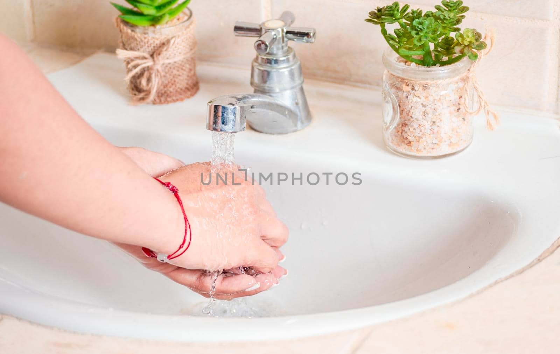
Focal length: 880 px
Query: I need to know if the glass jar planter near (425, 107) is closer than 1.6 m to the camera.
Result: Yes.
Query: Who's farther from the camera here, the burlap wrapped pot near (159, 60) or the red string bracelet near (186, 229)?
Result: The burlap wrapped pot.
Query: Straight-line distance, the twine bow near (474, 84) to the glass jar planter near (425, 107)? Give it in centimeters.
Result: Roughly 4.7 cm.
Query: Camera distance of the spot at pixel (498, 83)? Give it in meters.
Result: Roughly 0.842 m.
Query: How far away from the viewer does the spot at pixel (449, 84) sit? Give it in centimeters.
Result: Roughly 75.7 cm.
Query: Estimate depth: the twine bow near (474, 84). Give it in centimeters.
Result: Roughly 76.5 cm.
